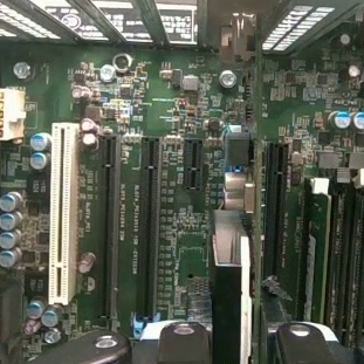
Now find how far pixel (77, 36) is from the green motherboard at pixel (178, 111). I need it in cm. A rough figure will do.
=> approx. 6 centimetres
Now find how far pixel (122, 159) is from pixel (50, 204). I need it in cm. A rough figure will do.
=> approx. 4 centimetres
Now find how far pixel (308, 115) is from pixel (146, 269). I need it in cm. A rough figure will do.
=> approx. 11 centimetres
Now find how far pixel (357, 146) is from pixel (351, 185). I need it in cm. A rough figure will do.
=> approx. 2 centimetres
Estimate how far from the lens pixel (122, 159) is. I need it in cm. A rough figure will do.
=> approx. 23 centimetres
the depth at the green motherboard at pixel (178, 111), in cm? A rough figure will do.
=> approx. 23 centimetres
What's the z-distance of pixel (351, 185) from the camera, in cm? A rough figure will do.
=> approx. 22 centimetres
